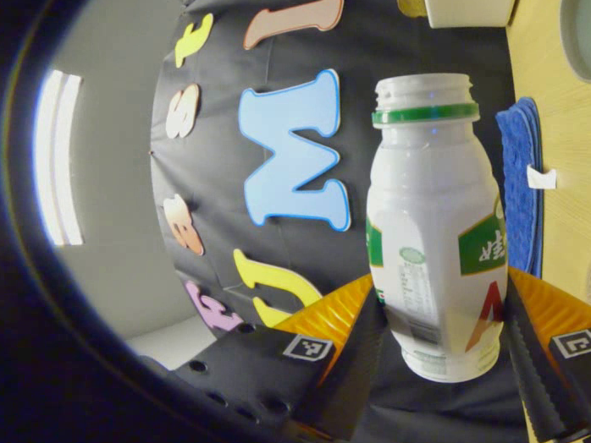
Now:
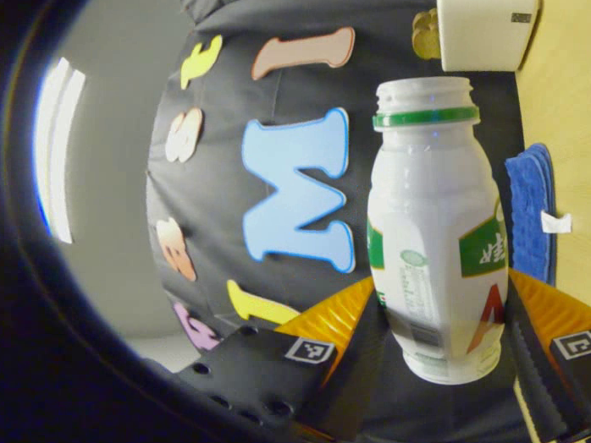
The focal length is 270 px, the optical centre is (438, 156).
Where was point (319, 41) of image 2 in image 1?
[308, 8]
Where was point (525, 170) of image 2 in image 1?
[513, 123]
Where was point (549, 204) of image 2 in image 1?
[536, 158]
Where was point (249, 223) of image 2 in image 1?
[250, 189]
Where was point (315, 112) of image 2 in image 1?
[307, 75]
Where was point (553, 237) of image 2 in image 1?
[539, 193]
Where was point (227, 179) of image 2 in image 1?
[227, 149]
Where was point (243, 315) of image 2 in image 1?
[249, 284]
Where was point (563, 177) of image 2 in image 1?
[549, 131]
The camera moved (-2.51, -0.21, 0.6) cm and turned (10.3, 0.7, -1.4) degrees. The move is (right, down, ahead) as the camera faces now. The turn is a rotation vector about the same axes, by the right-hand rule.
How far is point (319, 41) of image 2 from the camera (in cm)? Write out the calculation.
Same point in image 1: (308, 8)
Lens distortion: too large to triangulate
Estimated depth ≈ 58.5 cm
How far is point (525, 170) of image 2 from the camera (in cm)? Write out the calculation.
Same point in image 1: (513, 123)
Lens distortion: small
With the camera's turn undone = (513, 123) rotated by (-10.3, -0.7, 1.4) degrees = (509, 174)
Shift in x = 509 - 525 = -16 px
Pixels from centre = 509 - 438 = 71 px
Depth = (focal length · move right - pixels from centre · move ahead) / shift = (270 · (-2.51) - 71 · 0.6) / (-16) = (-677.7 - 42.6) / (-16) = -720.3 / (-16) = 45.0 cm
